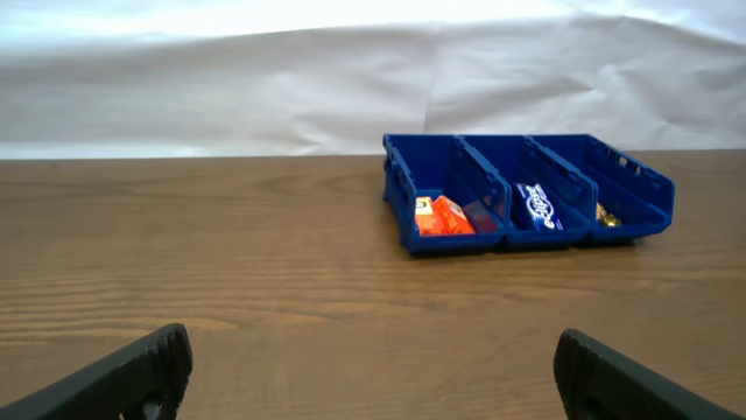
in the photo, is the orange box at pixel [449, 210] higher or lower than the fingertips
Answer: higher
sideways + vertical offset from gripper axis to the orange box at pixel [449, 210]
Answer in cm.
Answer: 7.4 cm right, then 11.3 cm down
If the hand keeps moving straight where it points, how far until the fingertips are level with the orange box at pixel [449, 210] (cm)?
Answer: 31.0 cm
